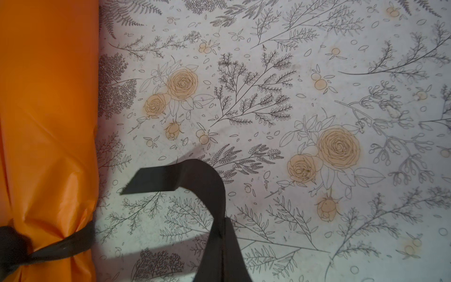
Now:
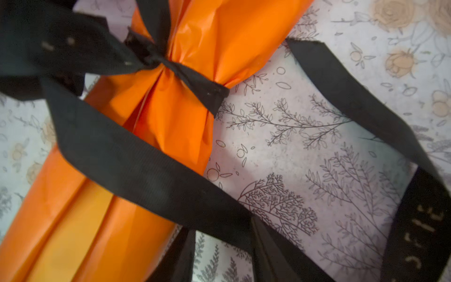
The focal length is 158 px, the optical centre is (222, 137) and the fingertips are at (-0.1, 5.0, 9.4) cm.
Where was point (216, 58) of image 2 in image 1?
[53, 228]
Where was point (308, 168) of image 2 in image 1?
[159, 229]
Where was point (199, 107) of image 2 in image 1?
[62, 261]
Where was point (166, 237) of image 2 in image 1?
out of view
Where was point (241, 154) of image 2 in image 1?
[118, 253]
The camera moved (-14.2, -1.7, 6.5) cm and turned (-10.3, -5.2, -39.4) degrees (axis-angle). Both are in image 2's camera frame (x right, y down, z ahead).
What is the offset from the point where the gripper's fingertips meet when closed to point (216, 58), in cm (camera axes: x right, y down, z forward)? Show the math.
Match in image 1: (53, 228)
Lens distortion: small
Corrected for the turn = (53, 228) rotated by (10.3, 5.2, 39.4) degrees = (75, 83)
Disparity in x = 75 - 216 = -141 px
Pixels from centre = 75 - 222 = -147 px
Depth = (focal length · move right - pixels from centre · move ahead) / disparity = (158 · (-14.2) - (-147) · 6.5) / (-141) = (-2243.6 - (-955.5)) / (-141) = -1288.1 / (-141) = 9.1 cm
Right of the camera ≈ -0.3 cm
Down from the camera ≈ -4.2 cm
From the fingertips = (right, down, depth) - fingertips = (-0.3, -4.2, 9.1) - (-0.1, 5.0, 9.4) = (-0.2, -9.2, -0.3) cm
Would the fingertips close on that exact spot? no
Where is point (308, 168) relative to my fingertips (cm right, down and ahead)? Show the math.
Match in image 1: (159, 229)
Lens distortion: small
Corrected for the turn = (159, 229) rotated by (10.3, 5.2, 39.4) degrees = (147, 144)
Disparity in x = 147 - 308 = -161 px
Pixels from centre = 147 - 222 = -75 px
Depth = (focal length · move right - pixels from centre · move ahead) / disparity = (158 · (-14.2) - (-75) · 6.5) / (-161) = (-2243.6 - (-487.5)) / (-161) = -1756.1 / (-161) = 10.9 cm
Right of the camera = (x - centre x) · depth / focal length = (308 - 222) · 10.9 / 158 = 5.9 cm
Down from the camera = (y - centre y) · depth / focal length = (168 - 137) · 10.9 / 158 = 2.1 cm
From the fingertips = (right, down, depth) - fingertips = (5.9, 2.1, 10.9) - (-0.1, 5.0, 9.4) = (6.0, -2.9, 1.5) cm
Would the fingertips close on that exact spot? no
